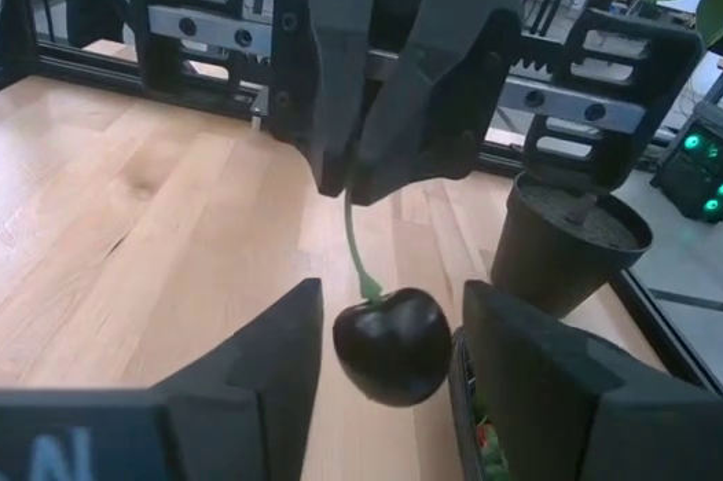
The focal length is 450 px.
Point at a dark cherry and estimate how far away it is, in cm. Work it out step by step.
Pixel: (391, 334)
Edges: (343, 369), (450, 332)
Span in pixels = √((450 − 343)² + (369 − 332)²) = 113 px
True span ≈ 2.5 cm
Depth = focal length × true span / span in pixels = 450 × 2.5 / 113 = 10.0 cm
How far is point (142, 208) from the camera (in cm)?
41.0
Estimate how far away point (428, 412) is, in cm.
30.4
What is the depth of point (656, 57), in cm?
14.0
